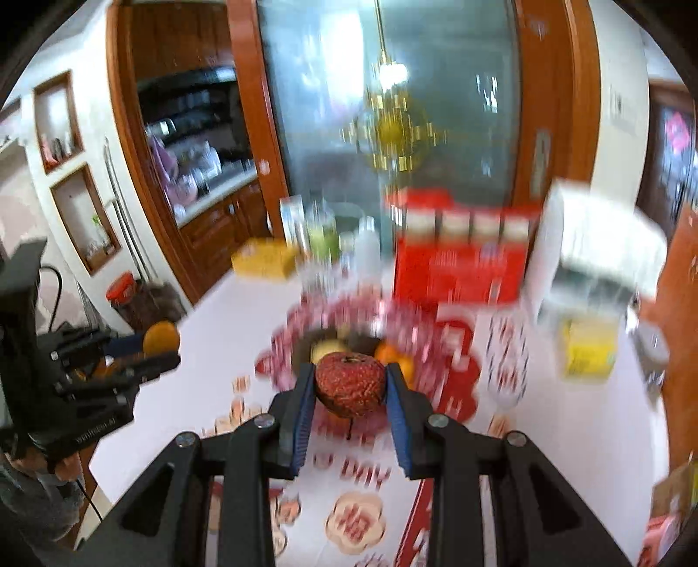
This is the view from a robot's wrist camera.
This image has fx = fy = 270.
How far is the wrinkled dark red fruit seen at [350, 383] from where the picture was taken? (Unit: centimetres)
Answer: 10.6 cm
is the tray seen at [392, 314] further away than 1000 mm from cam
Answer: no
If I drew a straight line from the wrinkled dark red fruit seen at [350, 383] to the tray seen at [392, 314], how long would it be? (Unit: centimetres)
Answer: 38.6 cm
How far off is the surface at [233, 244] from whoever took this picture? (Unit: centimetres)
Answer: 161.0 cm
